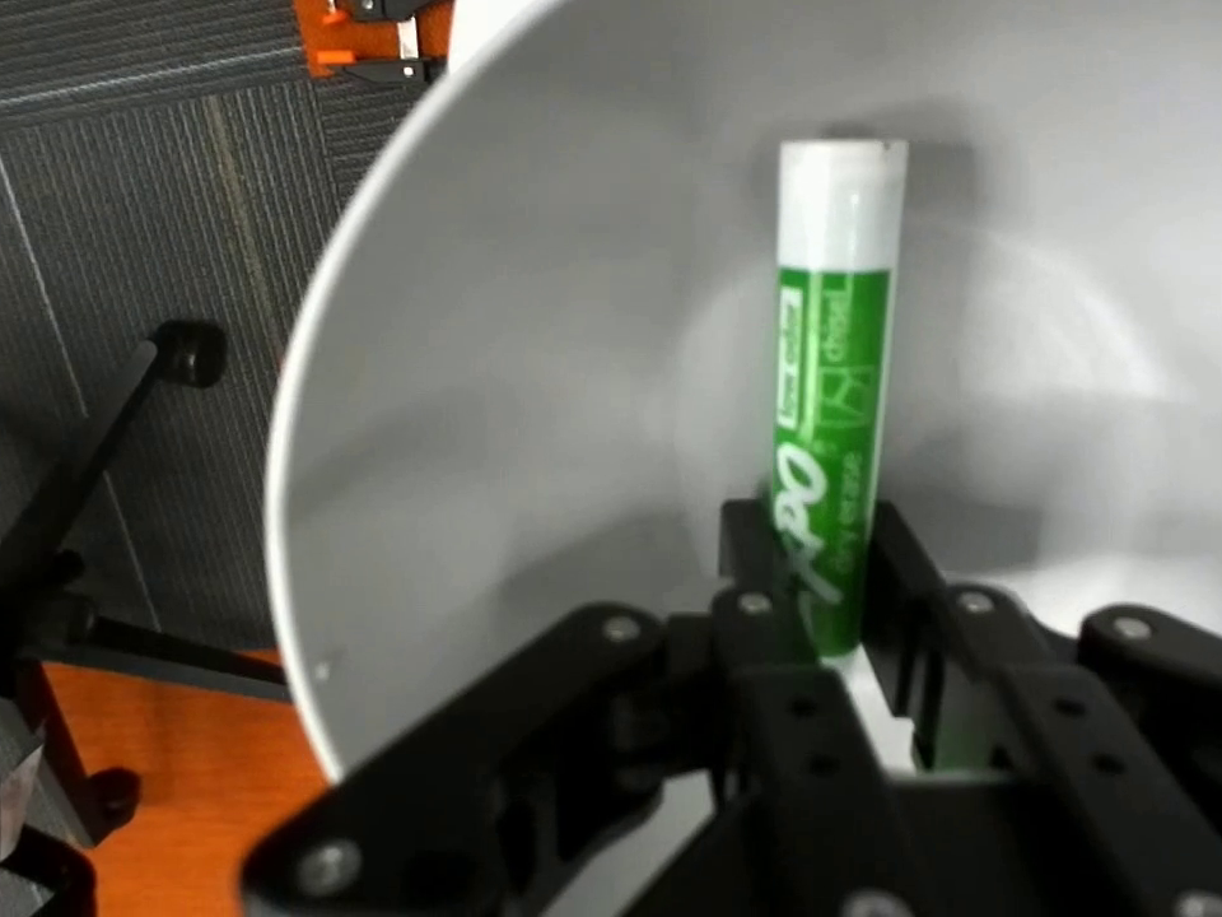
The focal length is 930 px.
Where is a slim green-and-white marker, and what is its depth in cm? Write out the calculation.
Location: (838, 371)
Edge pixels: (776, 396), (880, 401)
Size in the image = sqrt((880 - 776)**2 + (401 - 396)**2) = 104 px
Physical size ~ 1.6 cm
Distance from the camera = focal length * physical size / size in the image = 930 * 1.6 / 104 = 14.3 cm
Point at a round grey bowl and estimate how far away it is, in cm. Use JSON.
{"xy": [530, 333], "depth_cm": 13.6}
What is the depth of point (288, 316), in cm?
95.4
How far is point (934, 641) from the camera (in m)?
0.123
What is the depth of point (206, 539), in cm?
105.5
